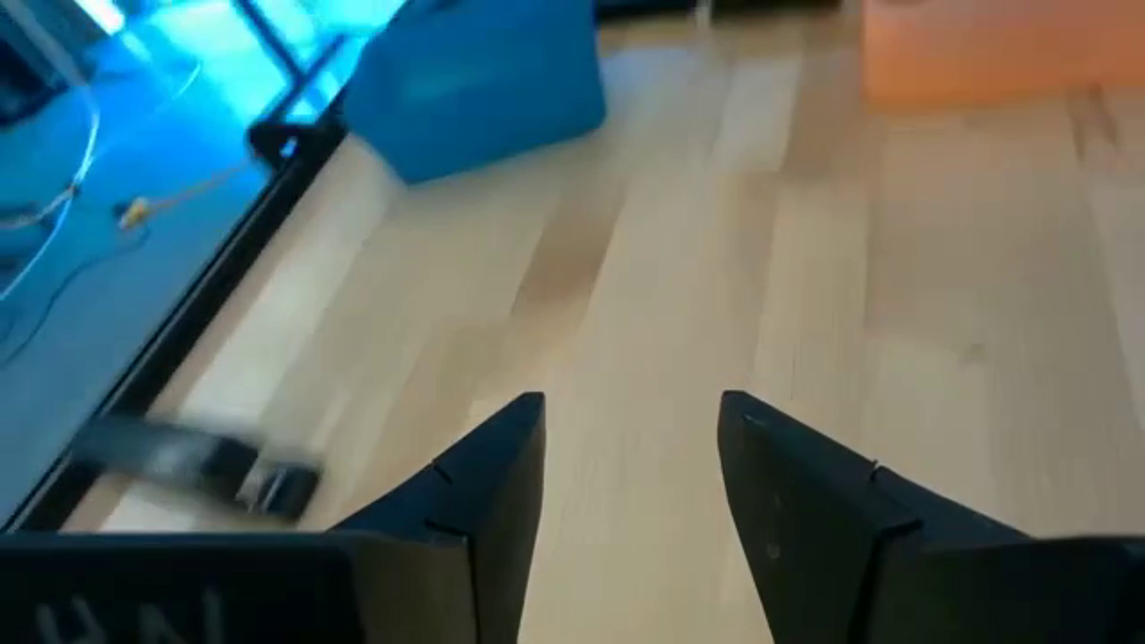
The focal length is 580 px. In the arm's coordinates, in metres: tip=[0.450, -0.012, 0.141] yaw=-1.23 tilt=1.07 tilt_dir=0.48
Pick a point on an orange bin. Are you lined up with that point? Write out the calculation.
Orange bin: at (956, 52)
Where the gripper would land if it went straight down: (703, 624)
Gap right in the image ≈ 0.178 m
Gap up in the image ≈ 0.262 m
Image right, in the arm's axes = (cos(yaw), sin(yaw)) = (cos(-1.23), sin(-1.23)) = (0.334, -0.942)
Image up, in the arm's axes = (-sin(yaw), cos(yaw)) = (0.942, 0.334)
Move = gap right · image right + gap up · image up = 0.178 · (0.334, -0.942) + 0.262 · (0.942, 0.334) = (0.306, -0.080) m
Target = tip + move = (0.450, -0.012) + (0.306, -0.080) = (0.756, -0.092) m
Distance to move = √(0.306² + (-0.080)²) = 0.316 m
Lined up (within 0.02 m)? 0.316 ≥ 0.02, so no
